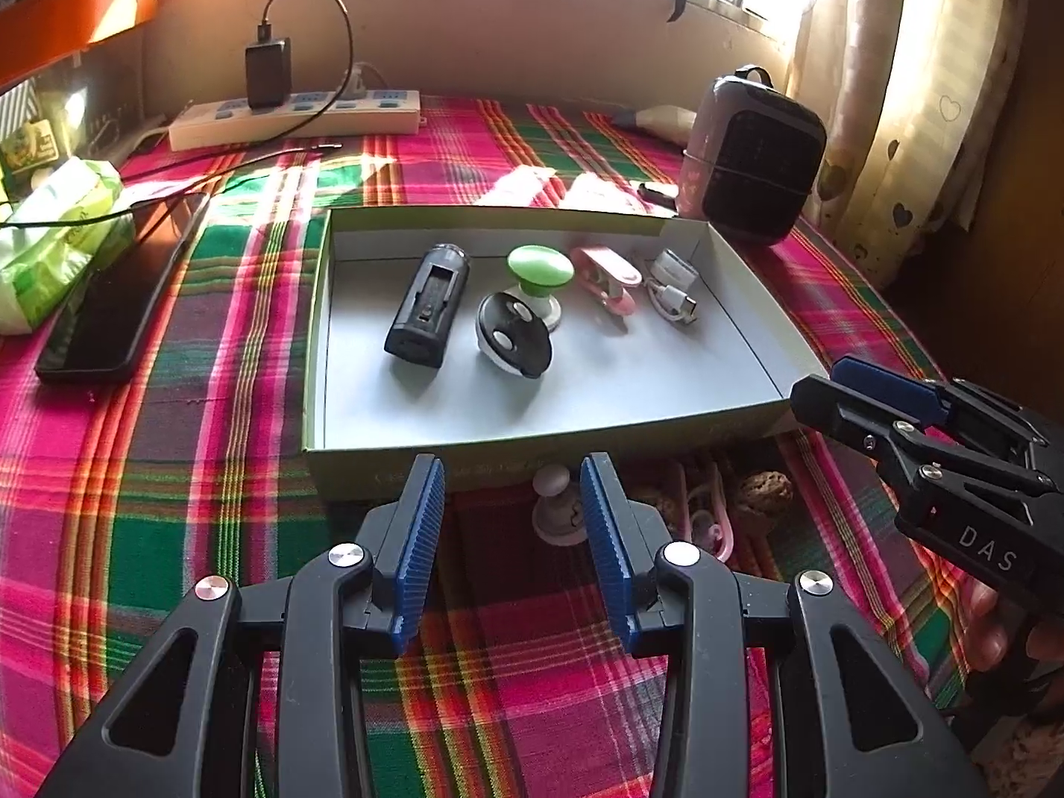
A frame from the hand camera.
Trading the positions of the black phone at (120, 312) and the pink clip, which of them, the black phone or the pink clip, moves to the left?
Answer: the pink clip
If every pixel's x were replaced by width minus x, which side would the black phone land on, right or left?
Answer: right
